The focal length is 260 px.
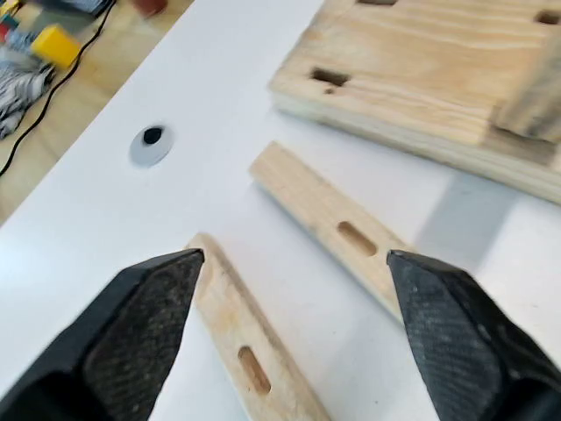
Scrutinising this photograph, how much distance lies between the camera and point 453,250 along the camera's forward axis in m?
0.171

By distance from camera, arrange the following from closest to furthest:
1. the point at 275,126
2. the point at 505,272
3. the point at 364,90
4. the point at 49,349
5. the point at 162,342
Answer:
the point at 49,349
the point at 162,342
the point at 505,272
the point at 364,90
the point at 275,126

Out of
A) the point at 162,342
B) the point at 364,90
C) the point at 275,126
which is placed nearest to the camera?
the point at 162,342

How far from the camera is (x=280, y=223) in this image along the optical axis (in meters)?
0.218

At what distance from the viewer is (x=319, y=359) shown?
0.172 metres

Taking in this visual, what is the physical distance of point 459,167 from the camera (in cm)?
18.3

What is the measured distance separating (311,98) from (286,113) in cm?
4.3

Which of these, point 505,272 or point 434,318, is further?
point 505,272

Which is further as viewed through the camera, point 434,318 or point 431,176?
point 431,176

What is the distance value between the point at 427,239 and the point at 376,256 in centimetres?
4.1

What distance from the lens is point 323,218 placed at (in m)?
0.188

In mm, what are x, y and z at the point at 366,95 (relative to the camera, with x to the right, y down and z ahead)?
(59, -104, 202)

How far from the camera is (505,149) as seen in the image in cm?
15.6

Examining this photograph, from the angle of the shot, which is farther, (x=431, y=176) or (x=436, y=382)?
(x=431, y=176)

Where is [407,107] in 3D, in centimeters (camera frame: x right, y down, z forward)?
(8.3, -8.8, 18.8)

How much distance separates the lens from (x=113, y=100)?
36.6 centimetres

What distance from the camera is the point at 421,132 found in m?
0.179

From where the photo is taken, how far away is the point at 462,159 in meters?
0.176

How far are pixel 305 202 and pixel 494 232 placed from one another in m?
0.123

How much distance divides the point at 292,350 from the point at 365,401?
5.2cm

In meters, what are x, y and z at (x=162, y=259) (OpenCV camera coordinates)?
(-0.037, 0.008, 0.078)

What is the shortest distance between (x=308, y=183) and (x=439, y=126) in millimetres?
94

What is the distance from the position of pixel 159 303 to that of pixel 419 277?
71 millimetres
